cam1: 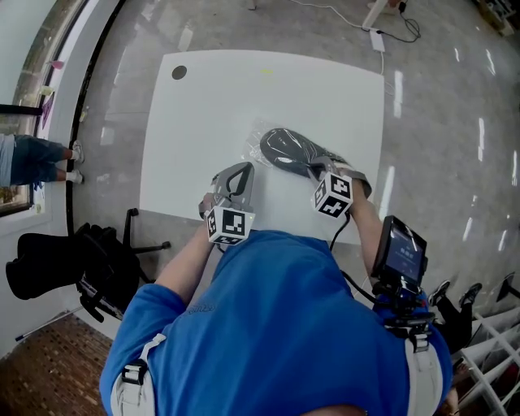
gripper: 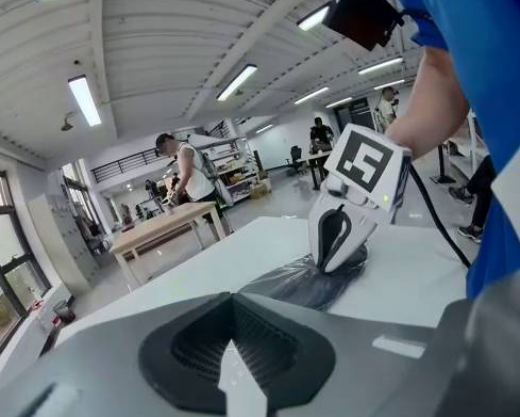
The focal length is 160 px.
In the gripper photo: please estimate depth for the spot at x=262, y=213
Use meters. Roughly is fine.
around 3.2 m
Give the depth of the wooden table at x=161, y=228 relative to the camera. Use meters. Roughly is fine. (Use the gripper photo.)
around 1.1 m
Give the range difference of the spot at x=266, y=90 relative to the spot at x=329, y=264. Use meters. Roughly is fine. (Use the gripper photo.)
around 3.6 m
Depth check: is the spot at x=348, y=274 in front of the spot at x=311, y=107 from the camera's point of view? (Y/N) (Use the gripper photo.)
Y
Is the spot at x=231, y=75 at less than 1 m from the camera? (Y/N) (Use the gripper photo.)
N
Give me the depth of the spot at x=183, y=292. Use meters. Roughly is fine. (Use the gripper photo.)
around 0.3 m
